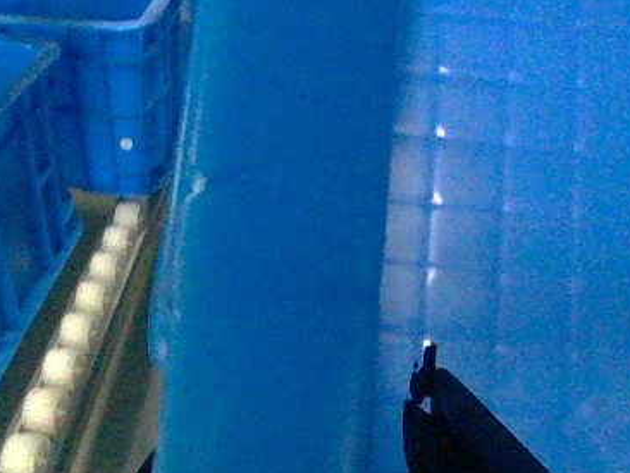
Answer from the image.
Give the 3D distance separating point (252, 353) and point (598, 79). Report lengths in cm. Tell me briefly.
Estimated: 20.0 centimetres.
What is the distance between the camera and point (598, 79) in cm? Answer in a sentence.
It's about 22.7 centimetres away.
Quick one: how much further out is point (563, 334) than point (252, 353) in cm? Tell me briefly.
Close to 15.3 centimetres.
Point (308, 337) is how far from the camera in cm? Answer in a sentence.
The depth is 6.3 centimetres.
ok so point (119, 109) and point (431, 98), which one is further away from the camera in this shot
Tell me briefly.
Looks like point (119, 109).
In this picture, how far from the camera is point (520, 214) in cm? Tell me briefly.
About 22.0 centimetres from the camera.
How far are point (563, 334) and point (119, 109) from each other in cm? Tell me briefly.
roughly 46.2 centimetres
